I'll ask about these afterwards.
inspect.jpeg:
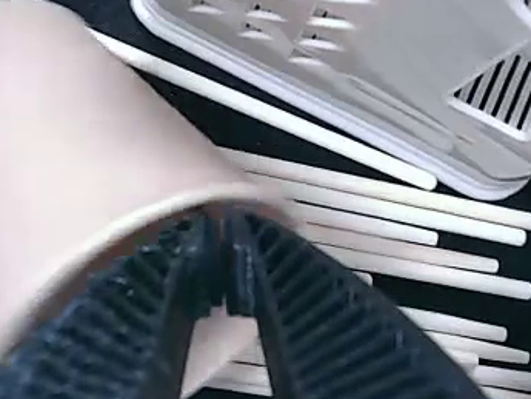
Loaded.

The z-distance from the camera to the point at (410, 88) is 17 cm.
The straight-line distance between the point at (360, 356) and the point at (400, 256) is 12 cm.
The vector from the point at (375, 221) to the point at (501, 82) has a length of 6 cm.
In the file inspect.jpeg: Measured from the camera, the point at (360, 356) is 10 cm away.
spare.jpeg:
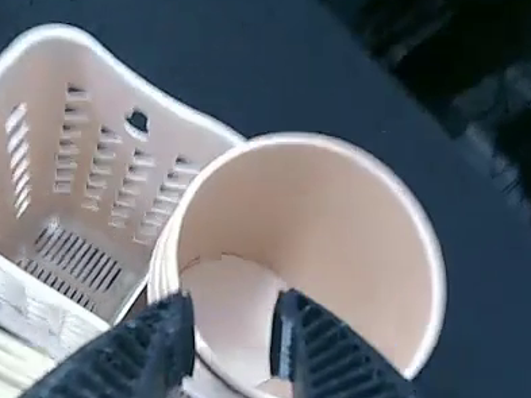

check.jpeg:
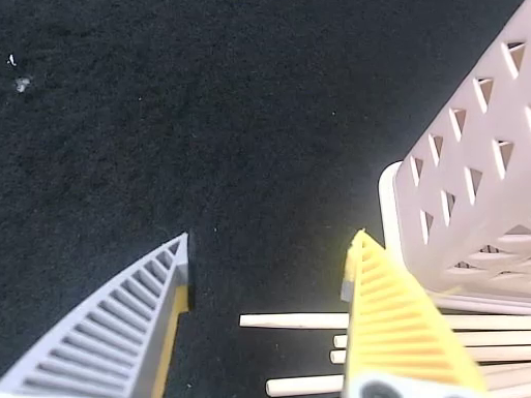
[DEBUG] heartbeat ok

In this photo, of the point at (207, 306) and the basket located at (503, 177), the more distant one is the point at (207, 306).
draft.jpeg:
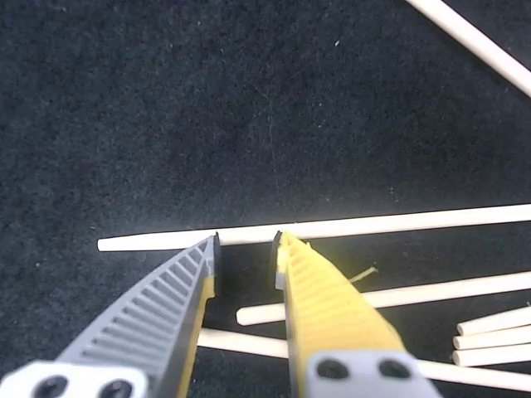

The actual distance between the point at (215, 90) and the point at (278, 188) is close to 4 cm.
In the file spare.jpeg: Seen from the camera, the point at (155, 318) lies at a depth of 12 cm.
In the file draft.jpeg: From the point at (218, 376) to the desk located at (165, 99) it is 10 cm.
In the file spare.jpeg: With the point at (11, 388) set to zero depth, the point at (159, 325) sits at -17 cm.
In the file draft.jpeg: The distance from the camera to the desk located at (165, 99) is 13 cm.
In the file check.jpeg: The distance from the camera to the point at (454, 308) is 21 cm.
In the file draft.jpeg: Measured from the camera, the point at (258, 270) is 13 cm away.
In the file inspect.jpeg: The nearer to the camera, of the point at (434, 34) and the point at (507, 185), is the point at (434, 34).
